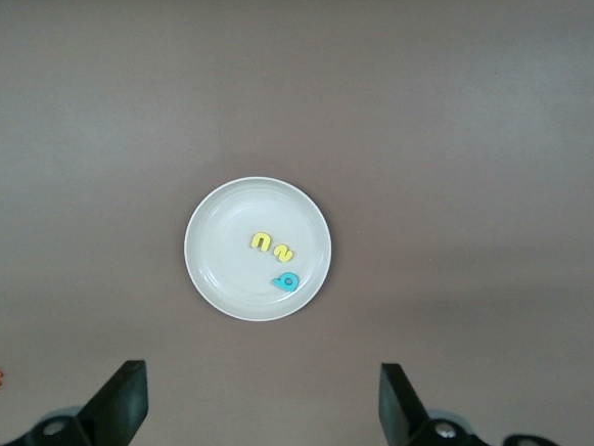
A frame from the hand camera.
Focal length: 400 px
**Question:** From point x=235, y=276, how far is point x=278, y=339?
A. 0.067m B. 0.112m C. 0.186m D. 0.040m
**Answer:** B. 0.112m

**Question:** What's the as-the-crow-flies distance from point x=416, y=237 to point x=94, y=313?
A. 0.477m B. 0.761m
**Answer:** A. 0.477m

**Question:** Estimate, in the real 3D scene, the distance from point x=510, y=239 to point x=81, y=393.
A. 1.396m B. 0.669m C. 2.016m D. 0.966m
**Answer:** B. 0.669m

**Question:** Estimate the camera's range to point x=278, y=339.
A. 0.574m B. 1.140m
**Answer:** A. 0.574m

